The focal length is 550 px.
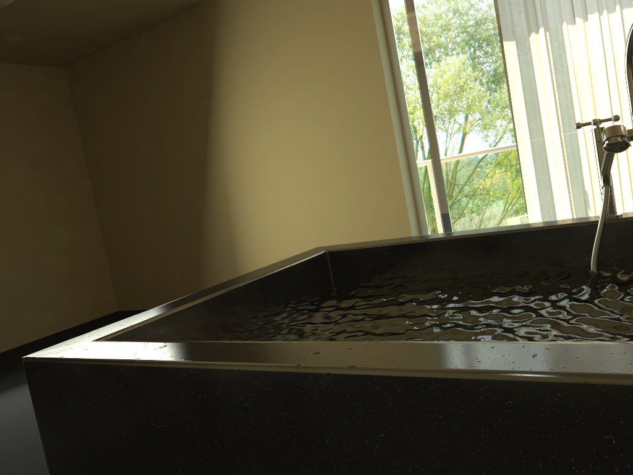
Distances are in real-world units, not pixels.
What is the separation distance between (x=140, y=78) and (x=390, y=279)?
4334 millimetres

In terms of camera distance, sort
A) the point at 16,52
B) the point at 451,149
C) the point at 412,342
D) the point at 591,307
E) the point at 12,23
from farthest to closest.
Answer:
the point at 16,52
the point at 12,23
the point at 451,149
the point at 591,307
the point at 412,342

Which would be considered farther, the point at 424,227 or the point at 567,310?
the point at 424,227

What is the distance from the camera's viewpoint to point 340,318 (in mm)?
1337

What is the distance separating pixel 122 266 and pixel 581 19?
4.78 meters

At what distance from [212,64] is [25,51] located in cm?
183

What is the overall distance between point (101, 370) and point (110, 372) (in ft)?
0.08

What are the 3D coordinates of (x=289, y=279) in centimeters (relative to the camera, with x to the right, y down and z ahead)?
(-8, 15, 161)

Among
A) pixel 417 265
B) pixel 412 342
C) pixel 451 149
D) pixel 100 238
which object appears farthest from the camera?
pixel 100 238

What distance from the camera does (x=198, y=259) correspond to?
5.24m

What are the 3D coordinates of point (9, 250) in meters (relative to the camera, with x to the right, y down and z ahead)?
(-2.87, 0.20, 5.12)

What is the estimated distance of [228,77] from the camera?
4.68 metres

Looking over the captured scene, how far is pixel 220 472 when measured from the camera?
795 mm

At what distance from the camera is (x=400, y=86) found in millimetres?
4054

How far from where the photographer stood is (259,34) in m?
4.44

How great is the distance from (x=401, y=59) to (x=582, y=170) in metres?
1.50

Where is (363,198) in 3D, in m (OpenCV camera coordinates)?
(0.36, -0.24, 4.19)

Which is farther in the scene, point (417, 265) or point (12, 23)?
point (12, 23)

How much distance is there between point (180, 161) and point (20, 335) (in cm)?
220

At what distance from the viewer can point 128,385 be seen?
2.87 ft

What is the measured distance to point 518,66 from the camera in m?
3.42

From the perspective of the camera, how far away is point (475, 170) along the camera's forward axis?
3.88 m

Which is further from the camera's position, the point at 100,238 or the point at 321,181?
the point at 100,238
